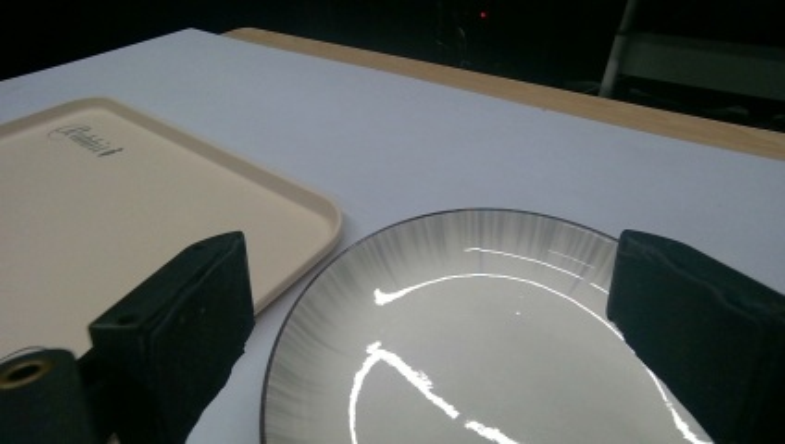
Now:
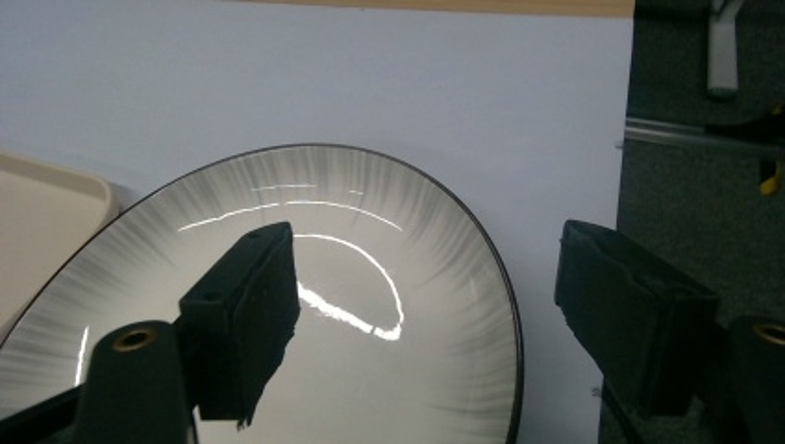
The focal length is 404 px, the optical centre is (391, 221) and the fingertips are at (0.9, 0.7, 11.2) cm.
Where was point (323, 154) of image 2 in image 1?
[552, 226]
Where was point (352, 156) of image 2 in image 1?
[582, 234]
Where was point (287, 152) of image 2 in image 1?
[519, 217]
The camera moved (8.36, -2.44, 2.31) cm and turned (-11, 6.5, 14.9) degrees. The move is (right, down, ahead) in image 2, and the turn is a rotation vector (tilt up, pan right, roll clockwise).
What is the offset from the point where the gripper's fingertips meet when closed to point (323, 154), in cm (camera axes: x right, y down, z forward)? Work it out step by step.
Same point in image 1: (552, 226)
Lens distortion: small
Corrected for the turn = (552, 226) rotated by (11, -6.5, -14.9) degrees = (491, 114)
Parallax in x = 491 - 323 = 168 px
Pixels from centre = 491 - 391 = 100 px
Depth = (focal length * move right - pixels from centre * move ahead) / parallax = (404 * 8.36 - 100 * 2.31) / 168 = (3377.44 - 231) / 168 = 3146.44 / 168 = 18.7 cm
Right of the camera = (x - centre x) * depth / focal length = (323 - 391) * 18.7 / 404 = -3.1 cm
Down from the camera = (y - centre y) * depth / focal length = (154 - 221) * 18.7 / 404 = -3.1 cm
From the fingertips = (right, down, depth) - fingertips = (-3.1, -3.1, 18.7) - (0.9, 0.7, 11.2) = (-4.0, -3.8, 7.5) cm
Would the fingertips close on that exact spot? no
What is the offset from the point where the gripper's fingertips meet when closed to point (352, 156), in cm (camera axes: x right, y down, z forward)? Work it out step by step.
Same point in image 1: (582, 234)
Lens distortion: small
Corrected for the turn = (582, 234) rotated by (11, -6.5, -14.9) degrees = (520, 115)
Parallax in x = 520 - 352 = 168 px
Pixels from centre = 520 - 391 = 129 px
Depth = (focal length * move right - pixels from centre * move ahead) / parallax = (404 * 8.36 - 129 * 2.31) / 168 = (3377.44 - 297.99) / 168 = 3079.45 / 168 = 18.3 cm
Right of the camera = (x - centre x) * depth / focal length = (352 - 391) * 18.3 / 404 = -1.8 cm
Down from the camera = (y - centre y) * depth / focal length = (156 - 221) * 18.3 / 404 = -2.9 cm
From the fingertips = (right, down, depth) - fingertips = (-1.8, -2.9, 18.3) - (0.9, 0.7, 11.2) = (-2.7, -3.6, 7.1) cm
Would the fingertips close on that exact spot? no
